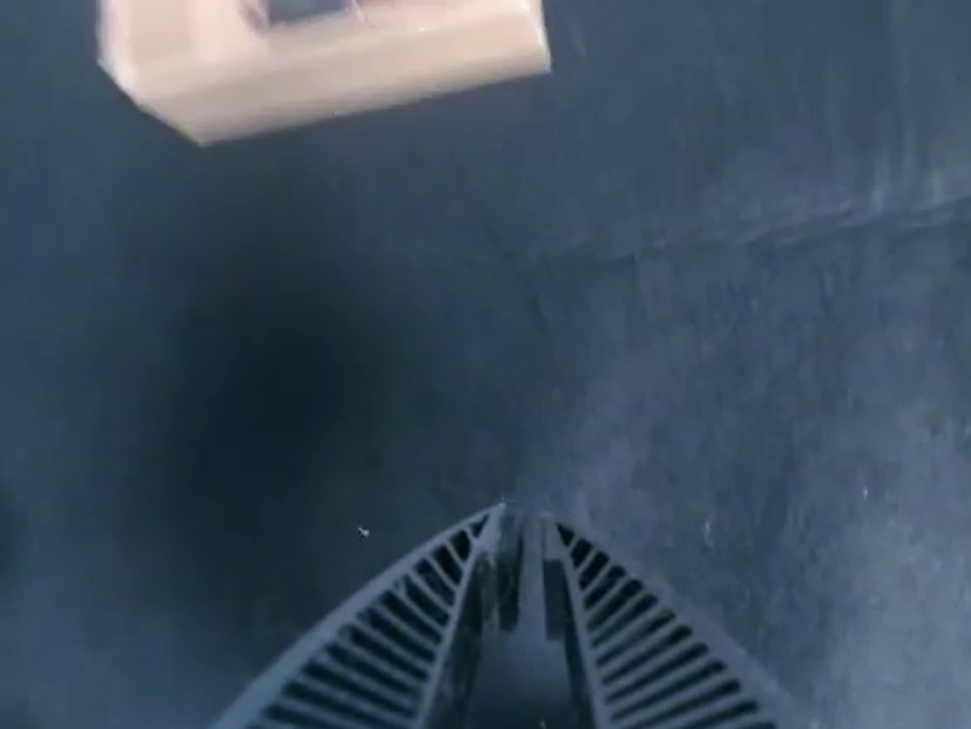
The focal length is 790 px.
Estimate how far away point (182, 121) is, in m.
0.31
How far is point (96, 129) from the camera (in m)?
0.35
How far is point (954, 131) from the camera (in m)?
0.28
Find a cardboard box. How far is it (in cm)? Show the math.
Pixel: (326, 60)
Opposite edges: (107, 72), (546, 72)
Size in the image = 546 - 107 = 439 px
Real size: about 16.0 cm
Distance from the camera = focal length * real size / size in the image = 790 * 16.0 / 439 = 28.8 cm
